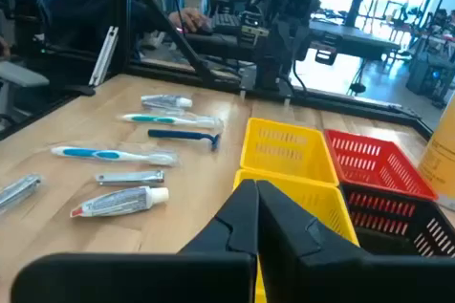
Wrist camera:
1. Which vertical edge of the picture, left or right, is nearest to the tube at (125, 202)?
Left.
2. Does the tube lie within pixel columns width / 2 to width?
No.
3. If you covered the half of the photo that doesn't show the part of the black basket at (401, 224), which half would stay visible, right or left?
Right.
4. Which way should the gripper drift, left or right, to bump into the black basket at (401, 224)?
Right.
